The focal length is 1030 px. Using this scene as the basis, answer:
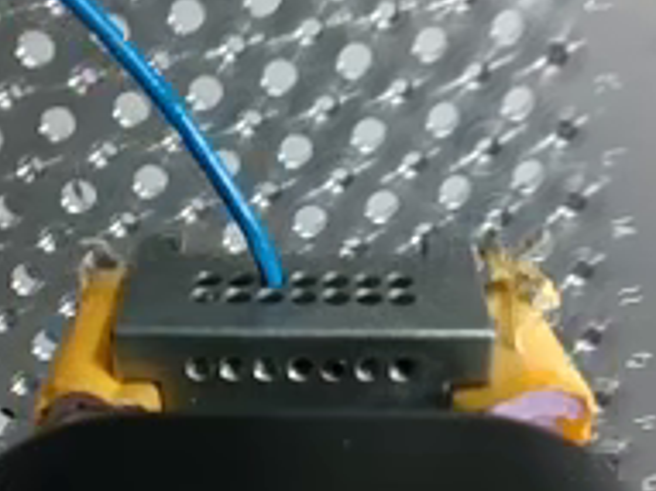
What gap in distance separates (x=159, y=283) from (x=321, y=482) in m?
0.051

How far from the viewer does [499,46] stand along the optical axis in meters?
0.269

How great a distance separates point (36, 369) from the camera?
0.295 meters

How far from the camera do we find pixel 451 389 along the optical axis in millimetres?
120

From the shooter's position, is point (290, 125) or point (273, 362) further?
point (290, 125)

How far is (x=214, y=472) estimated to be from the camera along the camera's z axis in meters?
0.082

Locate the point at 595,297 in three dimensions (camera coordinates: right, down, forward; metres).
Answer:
(0.076, 0.015, 0.293)

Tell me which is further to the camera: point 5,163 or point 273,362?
point 5,163

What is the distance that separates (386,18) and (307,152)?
41 millimetres

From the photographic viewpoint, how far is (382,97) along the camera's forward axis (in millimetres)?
273

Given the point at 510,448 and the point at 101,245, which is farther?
the point at 101,245

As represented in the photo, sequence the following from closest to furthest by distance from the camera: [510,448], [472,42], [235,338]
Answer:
1. [510,448]
2. [235,338]
3. [472,42]

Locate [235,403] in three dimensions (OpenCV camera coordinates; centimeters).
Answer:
(-1.1, 1.9, 12.2)

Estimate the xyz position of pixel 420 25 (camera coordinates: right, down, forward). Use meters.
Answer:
(0.024, -0.057, 0.267)

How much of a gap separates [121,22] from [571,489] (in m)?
0.210

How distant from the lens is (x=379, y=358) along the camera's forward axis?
4.67 inches

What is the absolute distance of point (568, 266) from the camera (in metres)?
0.290

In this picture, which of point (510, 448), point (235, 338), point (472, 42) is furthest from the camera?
point (472, 42)

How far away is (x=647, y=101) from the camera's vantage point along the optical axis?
10.83 inches

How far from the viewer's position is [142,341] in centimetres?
11.9

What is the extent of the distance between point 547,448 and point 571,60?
7.92 inches
